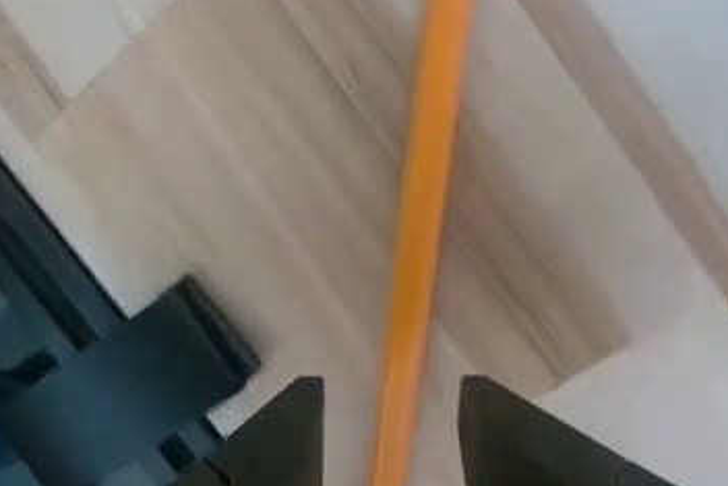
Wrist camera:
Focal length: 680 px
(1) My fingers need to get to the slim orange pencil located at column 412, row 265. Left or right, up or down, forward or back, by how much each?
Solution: The arm brings its fingertips to the slim orange pencil located at column 412, row 265 by translating the gripper 0.5 cm right, 1.6 cm up and 2.2 cm forward.
